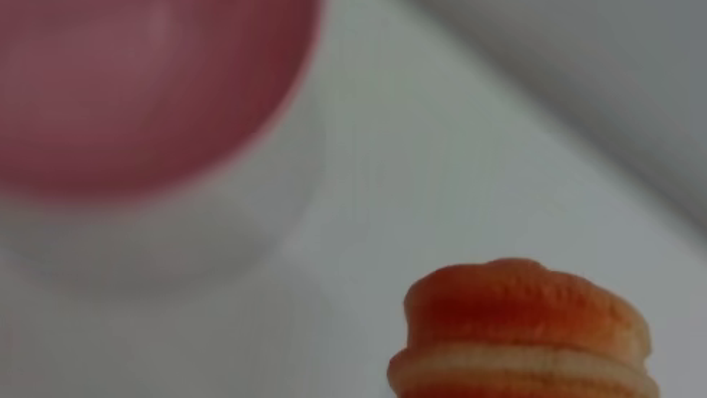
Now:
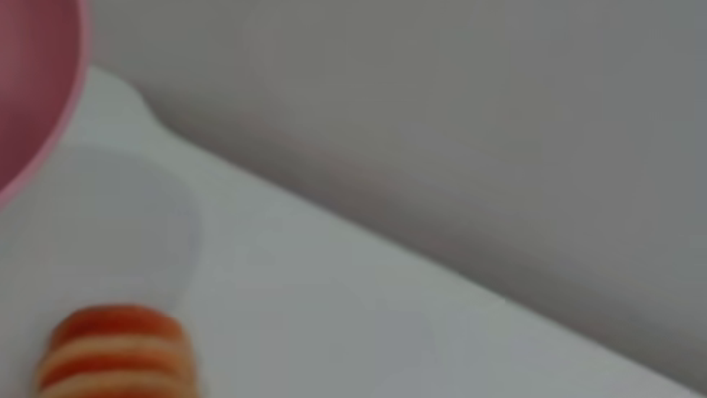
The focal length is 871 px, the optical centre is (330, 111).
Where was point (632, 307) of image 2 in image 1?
[635, 160]
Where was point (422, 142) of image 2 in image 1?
out of view
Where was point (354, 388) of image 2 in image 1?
[372, 171]
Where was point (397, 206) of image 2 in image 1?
[442, 27]
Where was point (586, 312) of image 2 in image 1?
[591, 157]
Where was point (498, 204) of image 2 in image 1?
[539, 42]
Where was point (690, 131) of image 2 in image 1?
out of view
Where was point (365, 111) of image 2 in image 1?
out of view
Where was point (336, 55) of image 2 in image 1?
out of view
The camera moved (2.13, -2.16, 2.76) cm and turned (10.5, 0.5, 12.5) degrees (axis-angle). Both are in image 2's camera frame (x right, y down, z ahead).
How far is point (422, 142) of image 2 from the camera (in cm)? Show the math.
Same point in image 1: out of view, so can't triangulate
Depth ≈ 44.1 cm
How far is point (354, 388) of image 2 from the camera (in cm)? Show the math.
Same point in image 1: (372, 171)
Lens distortion: small
Corrected for the turn = (372, 171) rotated by (-10.5, -0.5, -12.5) degrees = (396, 324)
Parallax in y = 324 − 388 = -64 px
Pixels from centre = 324 − 111 = 213 px
Depth = (focal length × move down − pixels from centre × move ahead) ÷ parallax = (871 × (-2.16) − 213 × 2.76) ÷ (-64) = (-1881.36 − 587.88) ÷ (-64) = -2469.24 ÷ (-64) = 38.6 cm
